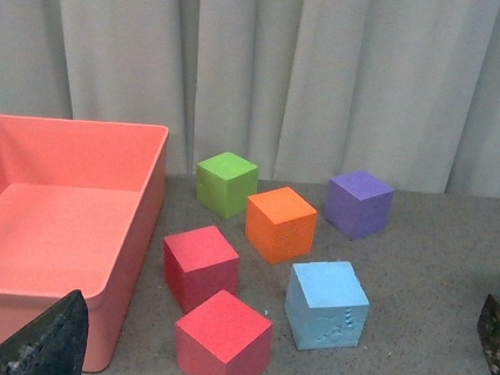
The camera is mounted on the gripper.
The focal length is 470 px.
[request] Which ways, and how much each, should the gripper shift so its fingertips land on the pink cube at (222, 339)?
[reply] About 2.1 centimetres to the left, 20.5 centimetres down and 20.4 centimetres forward.
